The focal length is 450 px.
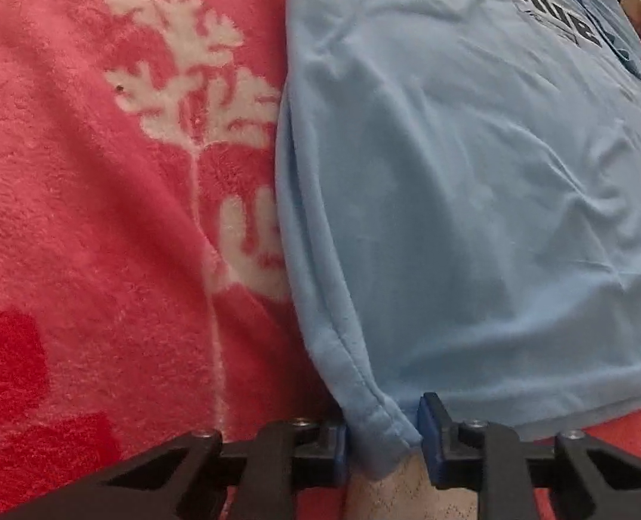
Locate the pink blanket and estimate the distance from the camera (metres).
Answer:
(52,189), 0.127 metres

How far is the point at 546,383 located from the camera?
160 mm

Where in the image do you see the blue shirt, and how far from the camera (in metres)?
(471, 178), 0.188 metres

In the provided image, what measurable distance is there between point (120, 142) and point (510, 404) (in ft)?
0.558

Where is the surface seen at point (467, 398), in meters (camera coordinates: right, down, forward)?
(0.052, 0.049, 0.149)

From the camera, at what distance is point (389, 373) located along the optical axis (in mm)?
147

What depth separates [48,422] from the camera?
0.333ft

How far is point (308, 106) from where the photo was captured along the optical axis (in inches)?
6.58

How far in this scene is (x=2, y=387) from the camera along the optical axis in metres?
0.100

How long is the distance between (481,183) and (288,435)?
143mm

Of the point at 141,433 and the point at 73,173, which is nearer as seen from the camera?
the point at 141,433

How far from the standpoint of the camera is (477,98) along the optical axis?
0.214 meters

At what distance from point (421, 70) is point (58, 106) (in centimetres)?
16.4

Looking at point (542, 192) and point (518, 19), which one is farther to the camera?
point (518, 19)

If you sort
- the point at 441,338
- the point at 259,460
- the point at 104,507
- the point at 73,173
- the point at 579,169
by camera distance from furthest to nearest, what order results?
the point at 579,169 > the point at 441,338 > the point at 73,173 > the point at 259,460 > the point at 104,507

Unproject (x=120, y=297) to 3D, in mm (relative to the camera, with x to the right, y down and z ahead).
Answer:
(-60, 10, 124)

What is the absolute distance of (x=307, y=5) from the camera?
0.191 m

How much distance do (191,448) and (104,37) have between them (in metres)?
0.163

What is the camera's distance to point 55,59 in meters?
0.144
